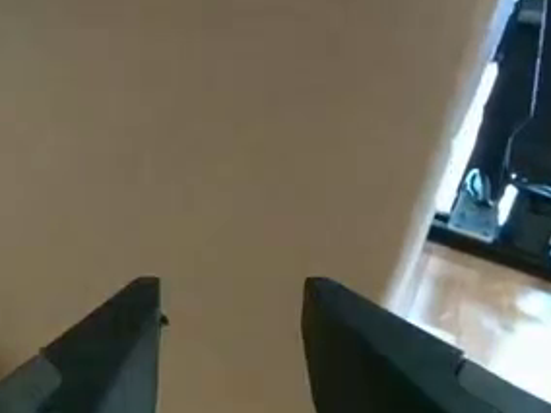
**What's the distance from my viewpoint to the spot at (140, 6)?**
6.3 inches

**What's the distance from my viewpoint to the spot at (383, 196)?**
6.1 inches

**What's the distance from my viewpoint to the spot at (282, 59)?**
6.0 inches

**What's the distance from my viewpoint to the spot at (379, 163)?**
6.1 inches

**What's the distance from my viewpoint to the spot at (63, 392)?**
2.4 inches

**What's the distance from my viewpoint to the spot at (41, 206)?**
7.3 inches

